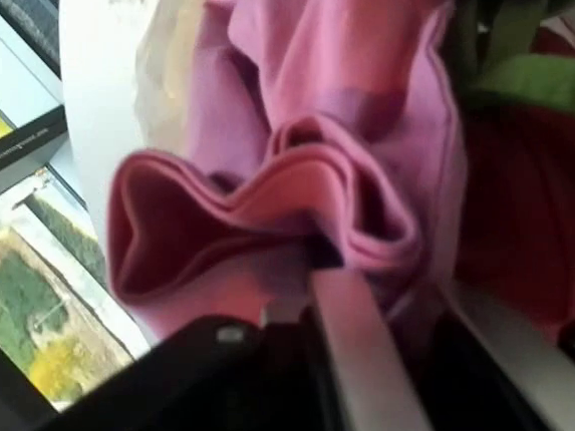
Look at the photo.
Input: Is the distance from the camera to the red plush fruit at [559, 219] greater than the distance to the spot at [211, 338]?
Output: yes
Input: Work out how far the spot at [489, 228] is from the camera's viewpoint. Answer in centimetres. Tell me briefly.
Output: From the lens, the spot at [489, 228] is about 15.5 cm away.
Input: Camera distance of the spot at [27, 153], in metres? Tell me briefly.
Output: In camera coordinates, the spot at [27, 153] has a depth of 1.524 m.
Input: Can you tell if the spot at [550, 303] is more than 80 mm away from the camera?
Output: yes
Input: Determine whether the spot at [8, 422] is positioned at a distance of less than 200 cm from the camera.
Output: yes
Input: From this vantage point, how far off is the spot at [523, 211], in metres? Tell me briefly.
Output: The camera is separated from the spot at [523, 211] by 0.154 m.
